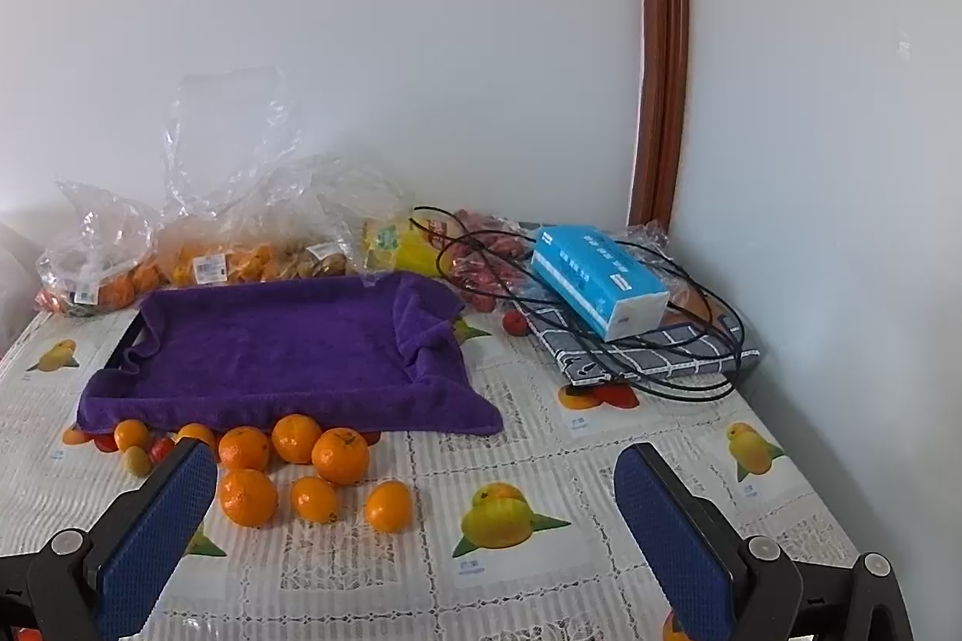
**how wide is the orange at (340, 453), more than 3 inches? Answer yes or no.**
no

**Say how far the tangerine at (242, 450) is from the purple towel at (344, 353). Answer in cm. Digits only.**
16.7

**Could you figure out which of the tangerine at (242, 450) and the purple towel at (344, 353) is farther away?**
purple towel

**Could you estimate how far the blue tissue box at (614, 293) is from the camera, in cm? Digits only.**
44.4

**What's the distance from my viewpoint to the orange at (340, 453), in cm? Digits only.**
33.1

